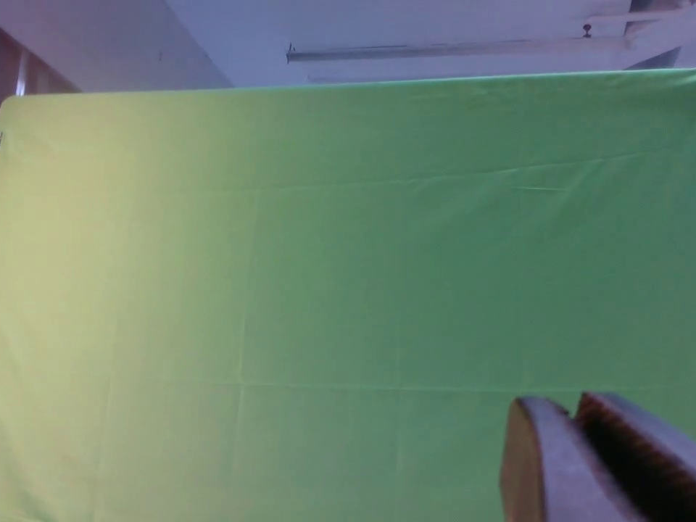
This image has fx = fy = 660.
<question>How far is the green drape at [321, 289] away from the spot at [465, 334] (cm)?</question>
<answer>17.7 cm</answer>
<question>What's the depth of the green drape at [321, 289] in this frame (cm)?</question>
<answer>78.6 cm</answer>
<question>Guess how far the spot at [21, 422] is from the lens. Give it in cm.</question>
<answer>84.5 cm</answer>
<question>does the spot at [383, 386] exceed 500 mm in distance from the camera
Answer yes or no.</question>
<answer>yes</answer>
